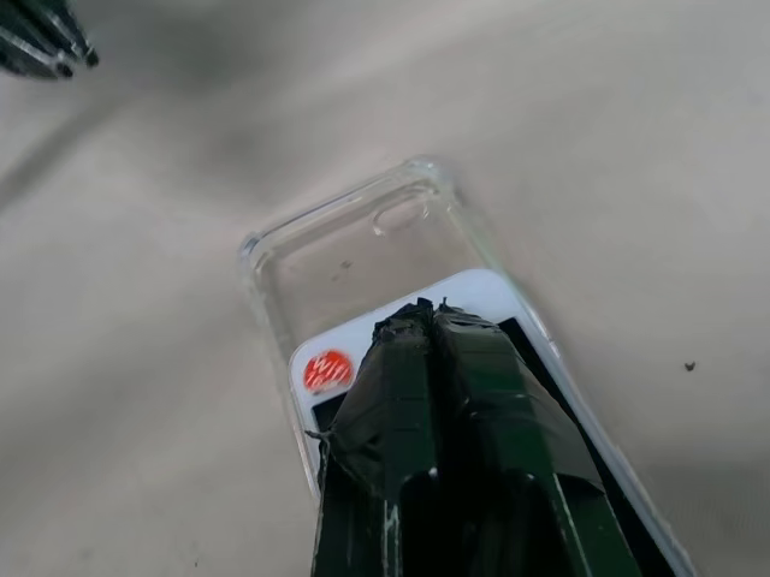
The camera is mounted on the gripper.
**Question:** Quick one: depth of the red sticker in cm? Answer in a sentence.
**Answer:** I'd estimate 10.5 cm.

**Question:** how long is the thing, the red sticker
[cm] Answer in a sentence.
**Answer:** It's about 1.1 cm long.

